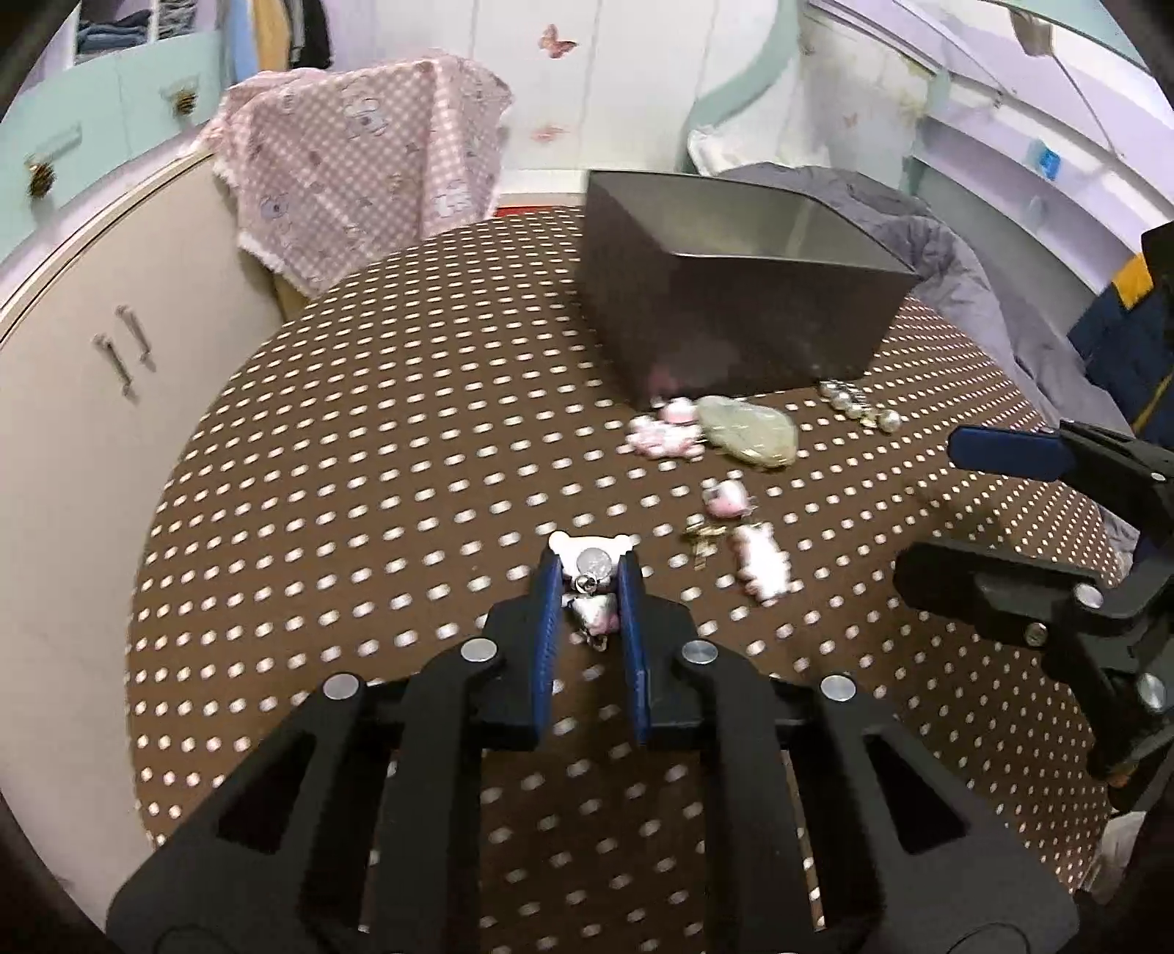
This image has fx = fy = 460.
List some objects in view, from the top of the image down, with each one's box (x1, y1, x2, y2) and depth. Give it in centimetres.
- pink checkered cloth: [197, 54, 512, 298], 65.8 cm
- dark brown box: [577, 171, 919, 407], 13.4 cm
- pearl hair clip: [818, 379, 903, 434], 18.7 cm
- pale green stone: [696, 396, 798, 468], 16.4 cm

